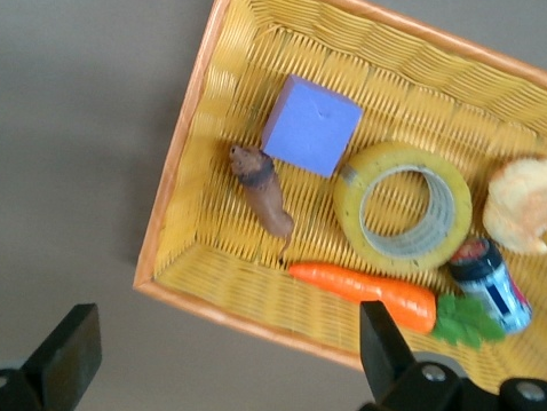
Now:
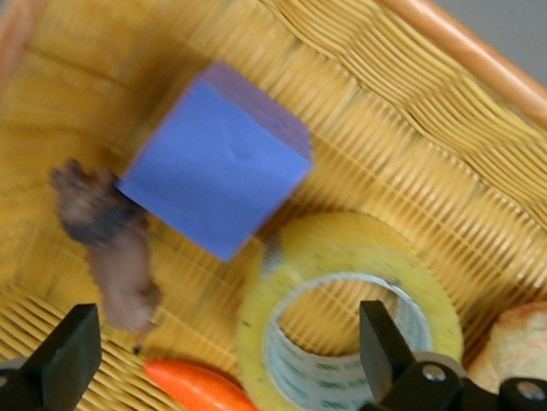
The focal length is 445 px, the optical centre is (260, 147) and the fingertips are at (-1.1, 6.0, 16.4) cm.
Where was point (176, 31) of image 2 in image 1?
[260, 63]
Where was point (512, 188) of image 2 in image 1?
[474, 99]
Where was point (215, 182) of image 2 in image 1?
[315, 134]
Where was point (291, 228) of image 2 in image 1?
[353, 160]
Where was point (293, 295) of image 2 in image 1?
[369, 191]
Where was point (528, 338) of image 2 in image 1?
[507, 180]
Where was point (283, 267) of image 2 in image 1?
[358, 175]
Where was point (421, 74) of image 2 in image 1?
[404, 50]
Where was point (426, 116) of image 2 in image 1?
[413, 71]
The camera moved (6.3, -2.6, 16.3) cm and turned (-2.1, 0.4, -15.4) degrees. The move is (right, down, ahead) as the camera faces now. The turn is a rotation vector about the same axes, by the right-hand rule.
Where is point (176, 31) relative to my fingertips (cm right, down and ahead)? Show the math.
Match in image 1: (260, 63)
Lens distortion: small
Corrected for the turn = (260, 63) rotated by (2.1, -0.4, 15.4) degrees = (282, 49)
Parallax in x = 282 - 176 = 106 px
Pixels from centre = 282 - 260 = 22 px
Depth = (focal length × move right - pixels from centre × move ahead) / parallax = (445 × 6.3 - 22 × 16.3) / 106 = (2803.5 - 358.6) / 106 = 2444.9 / 106 = 23.1 cm
Right of the camera = (x - centre x) × depth / focal length = (176 - 260) × 23.1 / 445 = -4.4 cm
Down from the camera = (y - centre y) × depth / focal length = (31 - 147) × 23.1 / 445 = -6.0 cm
From the fingertips = (right, down, depth) - fingertips = (-4.4, -6.0, 23.1) - (-1.1, 6.0, 16.4) = (-3.3, -12.0, 6.7) cm
Between the fingers? no
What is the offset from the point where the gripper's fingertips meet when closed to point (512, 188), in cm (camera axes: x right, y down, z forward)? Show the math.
Match in image 1: (474, 99)
Lens distortion: small
Corrected for the turn = (474, 99) rotated by (2.1, -0.4, 15.4) degrees = (478, 141)
Parallax in y = 141 - 188 = -47 px
Pixels from centre = 141 - 147 = -6 px
Depth = (focal length × move down - pixels from centre × move ahead) / parallax = (445 × (-2.6) - (-6) × 16.3) / (-47) = (-1157 - (-97.8)) / (-47) = -1059.2 / (-47) = 22.5 cm
Right of the camera ≈ 12.9 cm
Down from the camera ≈ 2.1 cm
From the fingertips = (right, down, depth) - fingertips = (12.9, 2.1, 22.5) - (-1.1, 6.0, 16.4) = (14.0, -3.9, 6.1) cm
Between the fingers? no
